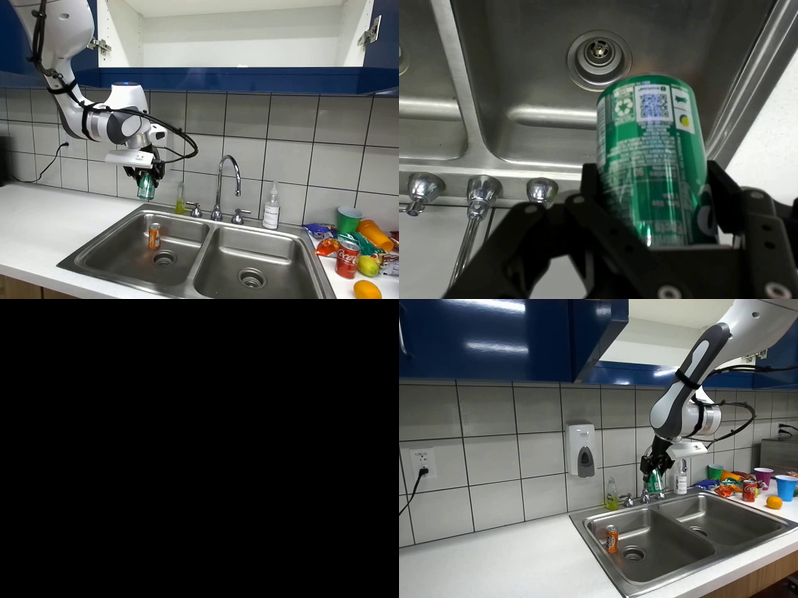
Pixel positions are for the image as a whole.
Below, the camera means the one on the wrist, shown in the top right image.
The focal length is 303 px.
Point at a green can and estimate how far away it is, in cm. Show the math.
Location: (653, 137)
Opposite edges: (598, 162), (706, 158)
Apparent size = √((706 − 598)² + (162 − 158)²) = 108 px
True size ≈ 5.2 cm
Depth = focal length × true size ÷ apparent size = 303 × 5.2 ÷ 108 = 14.6 cm
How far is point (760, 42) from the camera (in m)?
0.367
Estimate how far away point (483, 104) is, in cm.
45.9
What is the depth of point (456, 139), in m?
0.542
